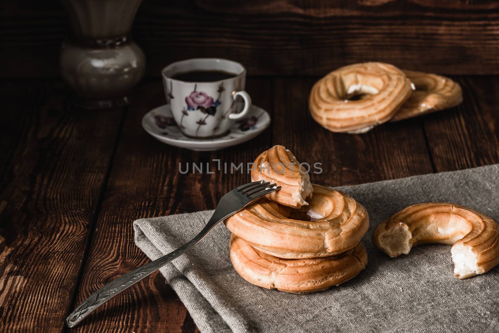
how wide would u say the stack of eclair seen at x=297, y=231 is ~9.0 cm
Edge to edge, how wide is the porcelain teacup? ~7.2 cm
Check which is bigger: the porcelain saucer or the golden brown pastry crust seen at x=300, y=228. The porcelain saucer
